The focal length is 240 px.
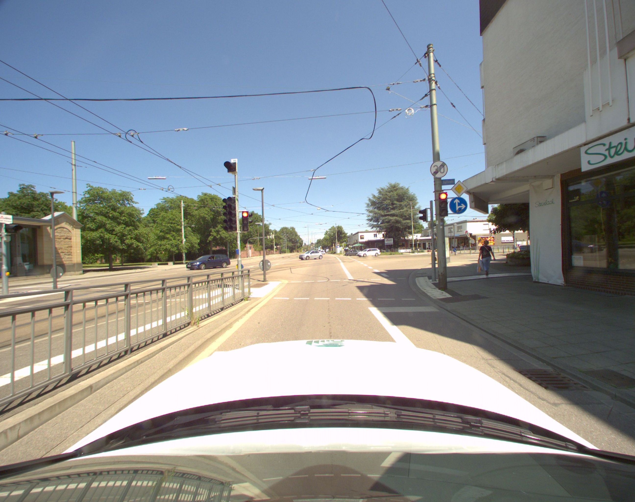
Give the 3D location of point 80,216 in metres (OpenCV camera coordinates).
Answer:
(-25.21, -3.44, 24.82)

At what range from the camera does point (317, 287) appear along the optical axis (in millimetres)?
9888

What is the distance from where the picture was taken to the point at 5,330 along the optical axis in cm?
519

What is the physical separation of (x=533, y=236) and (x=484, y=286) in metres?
2.26

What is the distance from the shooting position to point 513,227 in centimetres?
1433

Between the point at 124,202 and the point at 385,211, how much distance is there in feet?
166

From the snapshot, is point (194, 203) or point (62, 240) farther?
point (194, 203)

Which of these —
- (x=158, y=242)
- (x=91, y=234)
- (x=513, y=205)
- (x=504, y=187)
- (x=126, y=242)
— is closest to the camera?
(x=504, y=187)

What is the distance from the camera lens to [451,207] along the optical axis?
8.14m

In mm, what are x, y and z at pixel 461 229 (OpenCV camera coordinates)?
(33792, -4858, 57474)

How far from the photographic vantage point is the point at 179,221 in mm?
38888

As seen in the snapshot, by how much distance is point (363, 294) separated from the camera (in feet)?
26.7

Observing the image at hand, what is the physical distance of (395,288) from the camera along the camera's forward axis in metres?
9.20

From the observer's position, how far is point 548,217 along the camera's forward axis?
7.36 metres

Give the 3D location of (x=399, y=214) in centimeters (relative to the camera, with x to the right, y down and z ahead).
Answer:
(1919, -868, 5911)

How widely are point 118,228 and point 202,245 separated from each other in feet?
139

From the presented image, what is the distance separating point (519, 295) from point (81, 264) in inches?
1222

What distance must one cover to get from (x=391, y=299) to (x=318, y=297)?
2281mm

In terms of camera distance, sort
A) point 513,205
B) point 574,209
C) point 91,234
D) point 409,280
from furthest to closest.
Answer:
point 91,234 → point 513,205 → point 409,280 → point 574,209

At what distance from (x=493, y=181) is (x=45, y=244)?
29.6m

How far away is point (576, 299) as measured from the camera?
5.60 m

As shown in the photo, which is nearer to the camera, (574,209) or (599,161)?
(599,161)

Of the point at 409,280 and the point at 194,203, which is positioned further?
the point at 194,203
